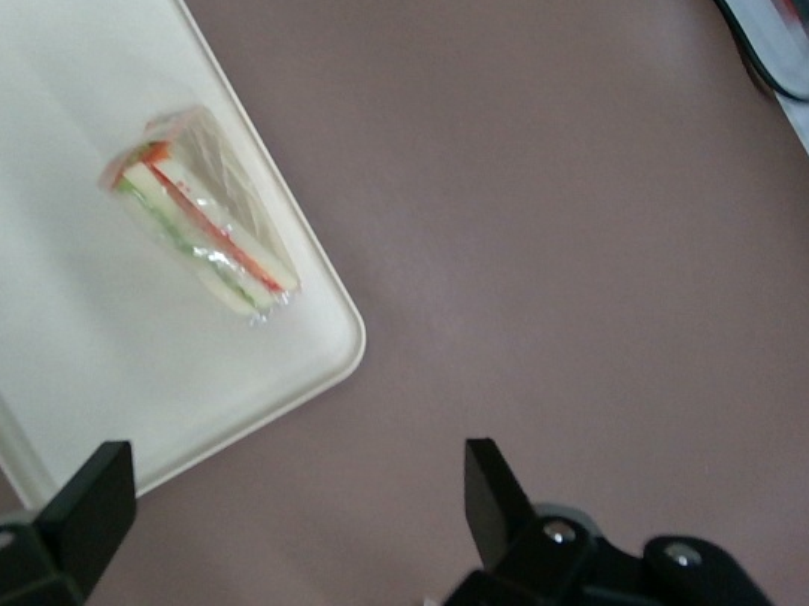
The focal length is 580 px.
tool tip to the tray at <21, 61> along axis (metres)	0.262
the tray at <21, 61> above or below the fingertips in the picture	above
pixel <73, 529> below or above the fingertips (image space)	below
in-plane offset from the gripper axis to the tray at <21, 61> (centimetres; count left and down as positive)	(+21.4, -15.1)
